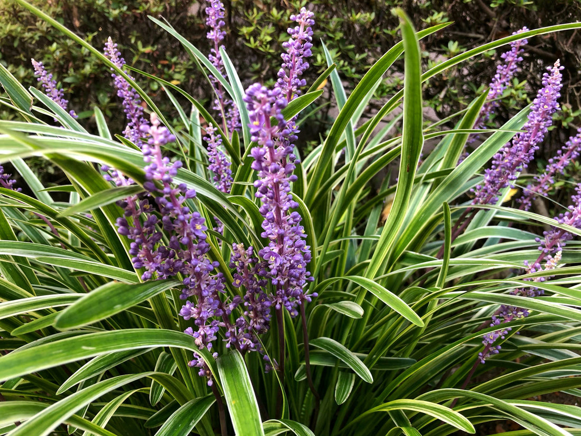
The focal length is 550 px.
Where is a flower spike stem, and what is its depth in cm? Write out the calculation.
Pixel: (309, 365)
Edges: (301, 302), (316, 422)
Apparent size = √((316 − 301)² + (422 − 302)²) = 121 px
Real size ≈ 7.5 cm
Depth = focal length × real size / apparent size = 550 × 7.5 / 121 = 34.1 cm
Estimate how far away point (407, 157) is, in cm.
32.0
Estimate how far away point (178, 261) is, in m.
0.249
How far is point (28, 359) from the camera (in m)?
0.228
